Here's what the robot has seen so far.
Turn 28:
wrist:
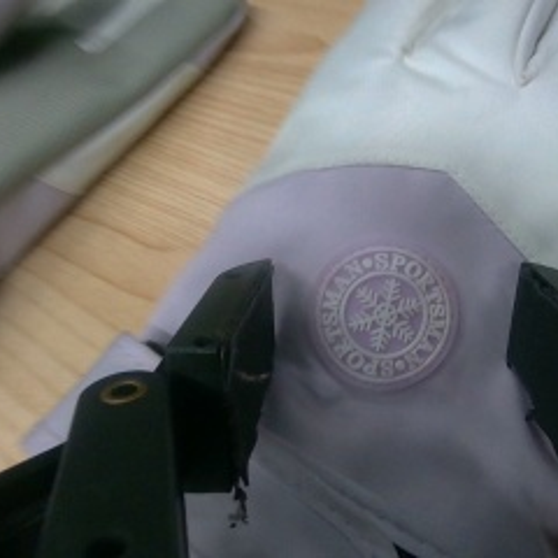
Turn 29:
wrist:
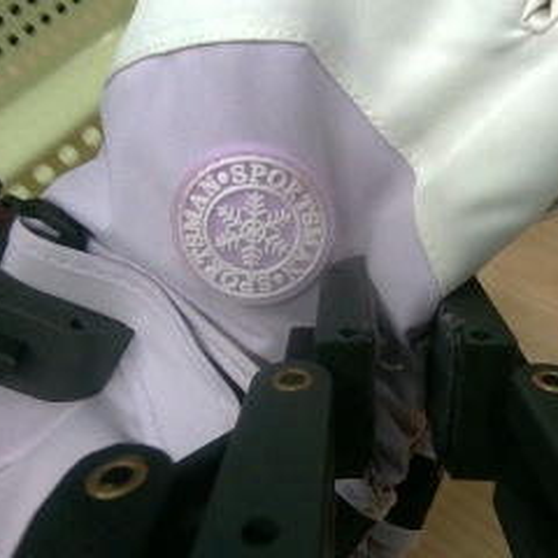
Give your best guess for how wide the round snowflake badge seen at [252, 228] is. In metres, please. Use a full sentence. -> For the round snowflake badge seen at [252, 228], the width is 0.025 m.
